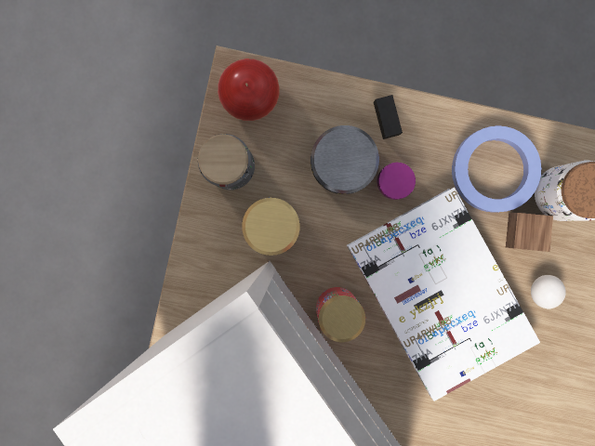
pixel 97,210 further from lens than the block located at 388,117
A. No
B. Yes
B
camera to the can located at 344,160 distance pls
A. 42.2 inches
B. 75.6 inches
A
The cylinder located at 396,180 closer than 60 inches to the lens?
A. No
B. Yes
B
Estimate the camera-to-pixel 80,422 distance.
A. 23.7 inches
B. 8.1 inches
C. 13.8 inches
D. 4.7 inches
A
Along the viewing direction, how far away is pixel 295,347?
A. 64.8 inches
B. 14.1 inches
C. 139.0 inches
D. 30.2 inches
D
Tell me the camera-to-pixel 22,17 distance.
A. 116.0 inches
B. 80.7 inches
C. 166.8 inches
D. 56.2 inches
B
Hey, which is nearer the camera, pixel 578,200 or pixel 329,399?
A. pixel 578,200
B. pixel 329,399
B
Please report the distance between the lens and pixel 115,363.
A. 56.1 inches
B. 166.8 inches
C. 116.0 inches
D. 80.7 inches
D
